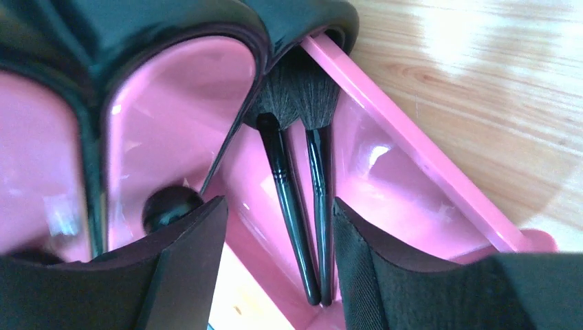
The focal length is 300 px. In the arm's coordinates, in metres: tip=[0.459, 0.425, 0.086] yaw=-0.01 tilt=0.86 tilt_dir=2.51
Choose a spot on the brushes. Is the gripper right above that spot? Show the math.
Brushes: at (285, 185)
Spot straight below the gripper: (320, 179)
Error right in the image ≈ -0.024 m
Error up in the image ≈ -0.011 m
Image right, in the arm's axes = (cos(yaw), sin(yaw)) = (cos(-0.01), sin(-0.01)) = (1.000, -0.010)
Image up, in the arm's axes = (-sin(yaw), cos(yaw)) = (0.010, 1.000)
Move = error right × image right + error up × image up = -0.024 × (1.000, -0.010) + (-0.011) × (0.010, 1.000) = (-0.024, -0.011) m
Goal = tip + move = (0.459, 0.425) + (-0.024, -0.011) = (0.435, 0.414) m
Length of the move = √((-0.024)² + (-0.011)²) = 0.026 m
Lined up (within 0.02 m)? 0.026 ≥ 0.02, so no
